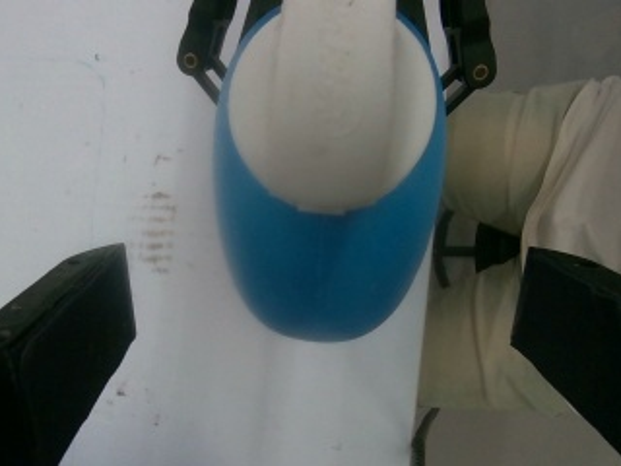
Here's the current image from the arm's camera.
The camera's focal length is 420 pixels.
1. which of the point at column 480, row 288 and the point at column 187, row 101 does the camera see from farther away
The point at column 480, row 288, by depth.
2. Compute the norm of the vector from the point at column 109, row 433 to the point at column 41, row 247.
Estimated: 18.2 cm.
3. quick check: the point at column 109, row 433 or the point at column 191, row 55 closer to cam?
Looks like the point at column 191, row 55.
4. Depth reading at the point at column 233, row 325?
I'd say 36.7 cm.
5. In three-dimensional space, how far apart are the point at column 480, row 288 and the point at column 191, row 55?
Roughly 46.9 cm.
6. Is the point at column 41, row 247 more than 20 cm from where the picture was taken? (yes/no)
yes
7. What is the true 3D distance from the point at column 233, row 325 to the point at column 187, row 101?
approx 20.3 cm
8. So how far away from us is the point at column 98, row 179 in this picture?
Roughly 37.2 cm from the viewpoint.
